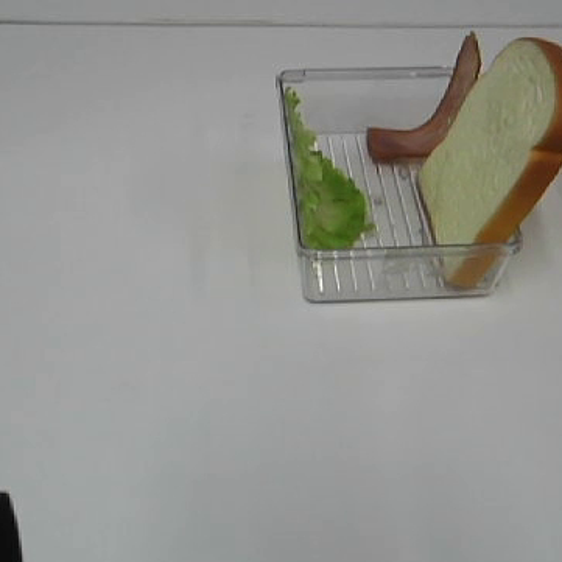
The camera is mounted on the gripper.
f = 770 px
Input: Range to the lettuce at pixel 324,187 (millimetres)? Digits only.
Output: 534
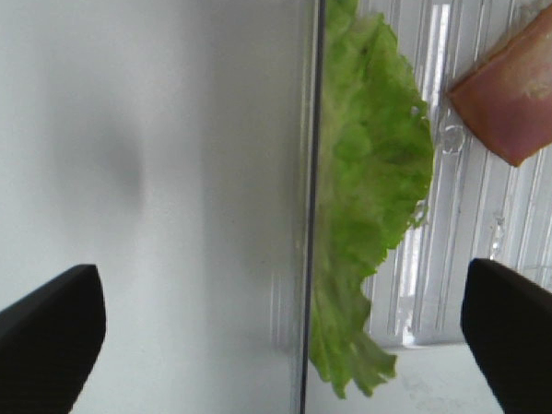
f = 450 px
Input: Range to the lettuce at pixel 372,184 (millimetres)? Digits only.
Output: 168
